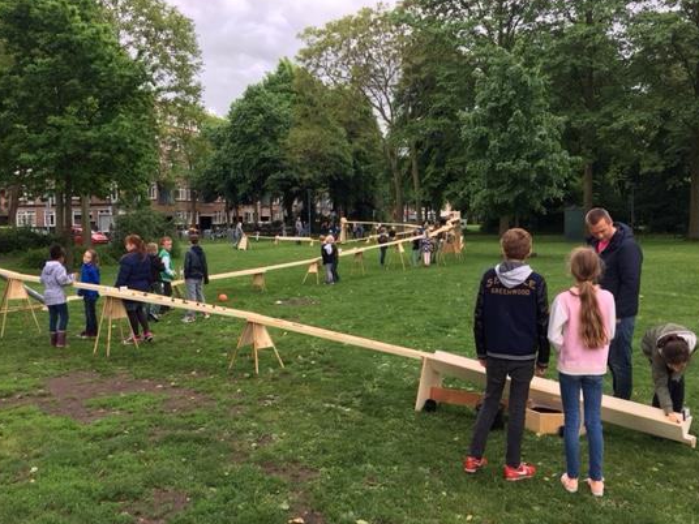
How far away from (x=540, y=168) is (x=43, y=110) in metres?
17.6

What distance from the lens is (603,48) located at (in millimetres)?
32836

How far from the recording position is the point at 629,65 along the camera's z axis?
33.4 metres

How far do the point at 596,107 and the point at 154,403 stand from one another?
3418cm

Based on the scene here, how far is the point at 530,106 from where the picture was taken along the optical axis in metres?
23.4

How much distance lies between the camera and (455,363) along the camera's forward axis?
615 cm

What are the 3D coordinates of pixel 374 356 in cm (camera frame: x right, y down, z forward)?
(36, 131, 866)

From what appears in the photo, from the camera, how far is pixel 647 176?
41.6m

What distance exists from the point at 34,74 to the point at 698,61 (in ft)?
97.4

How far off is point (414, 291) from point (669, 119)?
80.4 ft

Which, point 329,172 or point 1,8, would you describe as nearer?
point 1,8

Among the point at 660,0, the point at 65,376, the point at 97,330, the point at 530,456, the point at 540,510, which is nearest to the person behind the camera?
the point at 540,510

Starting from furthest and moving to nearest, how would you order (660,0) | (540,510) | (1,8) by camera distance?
(660,0), (1,8), (540,510)

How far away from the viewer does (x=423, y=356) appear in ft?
20.8

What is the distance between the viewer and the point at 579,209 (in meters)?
35.9

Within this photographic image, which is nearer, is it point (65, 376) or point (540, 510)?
point (540, 510)

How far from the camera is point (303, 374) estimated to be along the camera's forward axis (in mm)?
7813

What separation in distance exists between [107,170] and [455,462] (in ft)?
66.4

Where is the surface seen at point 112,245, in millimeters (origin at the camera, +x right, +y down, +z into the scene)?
(-10030, -695, 26570)

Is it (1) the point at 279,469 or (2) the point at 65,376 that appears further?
(2) the point at 65,376

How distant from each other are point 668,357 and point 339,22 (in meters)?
38.4

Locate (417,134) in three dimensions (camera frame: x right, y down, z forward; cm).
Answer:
(424, -786, 3821)

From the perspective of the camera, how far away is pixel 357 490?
4548mm
